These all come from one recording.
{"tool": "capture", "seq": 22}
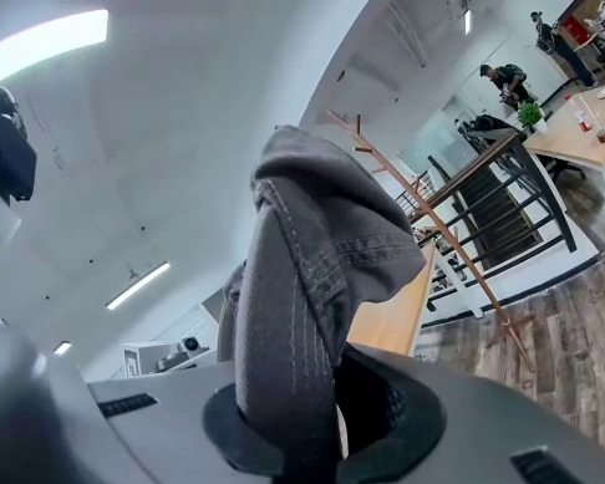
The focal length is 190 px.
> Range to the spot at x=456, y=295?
I'd say 118.3 centimetres.
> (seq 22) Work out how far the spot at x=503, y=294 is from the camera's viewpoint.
About 88.5 centimetres from the camera.
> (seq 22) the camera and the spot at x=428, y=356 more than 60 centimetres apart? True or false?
True.
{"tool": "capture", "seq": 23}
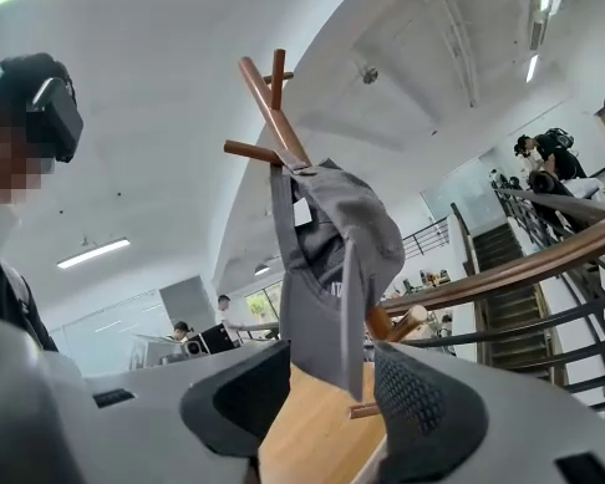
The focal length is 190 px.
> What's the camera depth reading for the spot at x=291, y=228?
About 24.9 centimetres.
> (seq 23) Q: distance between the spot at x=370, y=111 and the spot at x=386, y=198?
The distance is about 285.6 centimetres.
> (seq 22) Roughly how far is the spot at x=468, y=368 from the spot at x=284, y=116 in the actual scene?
roughly 260.8 centimetres
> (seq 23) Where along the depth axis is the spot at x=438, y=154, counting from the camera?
Estimated at 333.6 centimetres.
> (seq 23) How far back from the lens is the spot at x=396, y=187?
About 436.0 centimetres.
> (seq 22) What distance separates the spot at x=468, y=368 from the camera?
77.0 centimetres.
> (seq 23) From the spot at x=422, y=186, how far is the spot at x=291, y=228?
Somewhere around 500.6 centimetres.
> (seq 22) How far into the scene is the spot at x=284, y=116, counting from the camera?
It's roughly 172.7 centimetres from the lens.
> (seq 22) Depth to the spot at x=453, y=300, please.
The spot at x=453, y=300 sits about 120.9 centimetres away.
